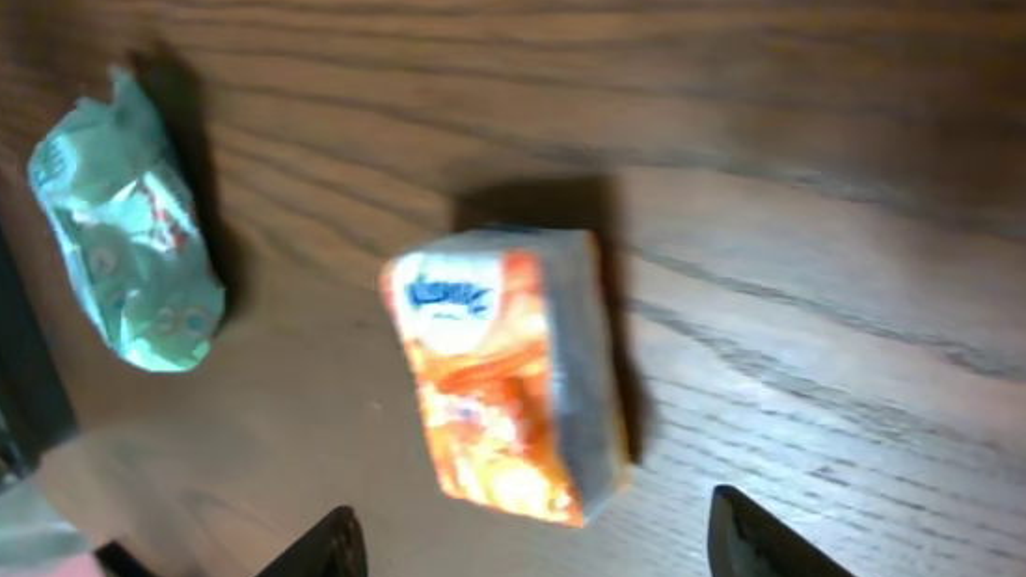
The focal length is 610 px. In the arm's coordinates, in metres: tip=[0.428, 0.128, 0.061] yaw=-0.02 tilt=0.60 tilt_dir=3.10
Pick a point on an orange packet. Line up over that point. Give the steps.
Orange packet: at (496, 373)
Where the gripper would land: (684, 369)
Gap right in the picture: about -0.035 m
Gap up in the picture: about 0.001 m
Picture right, in the arm's axes = (cos(yaw), sin(yaw)) = (cos(-0.02), sin(-0.02)) = (1.000, -0.020)
Picture up, in the arm's axes = (-sin(yaw), cos(yaw)) = (0.020, 1.000)
Move = gap right * picture right + gap up * picture up = -0.035 * (1.000, -0.020) + 0.001 * (0.020, 1.000) = (-0.035, 0.002) m
Goal = tip + move = (0.428, 0.128) + (-0.035, 0.002) = (0.393, 0.130) m
Distance to move = sqrt((-0.035)^2 + 0.002^2) = 0.035 m
Lined up before the move (within 0.02 m)? 0.035 >= 0.02, so no
